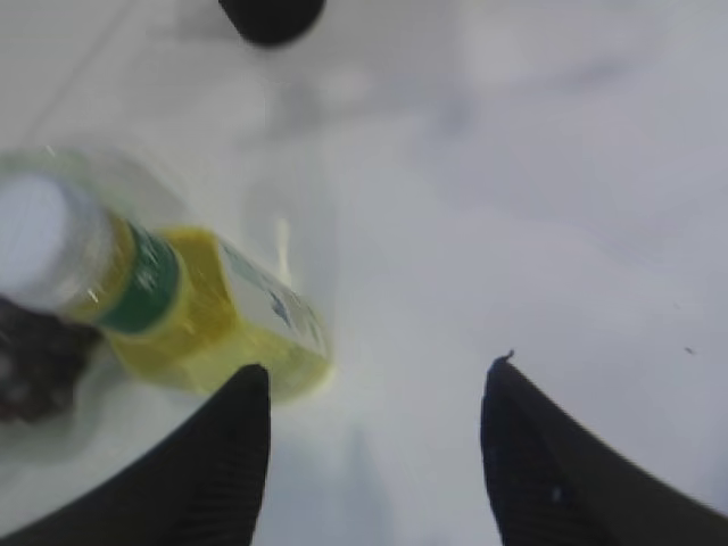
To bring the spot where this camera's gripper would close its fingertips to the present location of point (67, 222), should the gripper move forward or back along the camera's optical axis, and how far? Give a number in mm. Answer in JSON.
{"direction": "forward", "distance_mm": 56}

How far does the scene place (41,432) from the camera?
380mm

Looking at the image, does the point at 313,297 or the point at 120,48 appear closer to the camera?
the point at 313,297

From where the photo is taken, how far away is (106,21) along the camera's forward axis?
48.5 cm

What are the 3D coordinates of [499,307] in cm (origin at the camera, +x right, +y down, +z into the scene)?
(7.9, 3.1, 32.7)

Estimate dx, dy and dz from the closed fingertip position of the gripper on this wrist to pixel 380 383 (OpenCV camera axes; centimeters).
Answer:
(0.7, 4.5, 21.0)

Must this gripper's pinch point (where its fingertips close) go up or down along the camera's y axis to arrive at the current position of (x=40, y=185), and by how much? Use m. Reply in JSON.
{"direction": "up", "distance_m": 0.053}

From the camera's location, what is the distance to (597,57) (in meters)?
0.361

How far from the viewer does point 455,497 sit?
0.301m

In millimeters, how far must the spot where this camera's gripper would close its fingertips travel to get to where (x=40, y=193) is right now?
125

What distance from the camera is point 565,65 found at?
36.4 cm

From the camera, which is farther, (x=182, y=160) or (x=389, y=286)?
(x=182, y=160)

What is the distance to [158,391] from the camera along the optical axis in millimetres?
367

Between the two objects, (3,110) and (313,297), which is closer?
(313,297)

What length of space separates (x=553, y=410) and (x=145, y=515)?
6.5 centimetres

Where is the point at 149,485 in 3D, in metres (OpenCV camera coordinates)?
(-0.028, 0.031, 0.075)

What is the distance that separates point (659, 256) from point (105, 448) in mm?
356

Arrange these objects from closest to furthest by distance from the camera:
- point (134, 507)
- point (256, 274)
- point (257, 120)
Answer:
1. point (134, 507)
2. point (256, 274)
3. point (257, 120)

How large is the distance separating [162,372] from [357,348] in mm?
131

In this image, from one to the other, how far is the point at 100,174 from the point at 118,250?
0.271 m

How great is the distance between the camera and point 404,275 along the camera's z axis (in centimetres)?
34.8

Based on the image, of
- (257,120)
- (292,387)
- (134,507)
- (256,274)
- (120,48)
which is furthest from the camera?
(120,48)

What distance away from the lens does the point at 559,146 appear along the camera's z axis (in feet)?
1.143

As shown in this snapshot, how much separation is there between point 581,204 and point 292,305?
0.591ft

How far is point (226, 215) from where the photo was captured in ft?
1.294

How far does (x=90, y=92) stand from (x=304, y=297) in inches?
10.49

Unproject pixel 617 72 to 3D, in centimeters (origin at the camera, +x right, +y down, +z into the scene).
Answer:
(15.9, -11.4, 35.4)
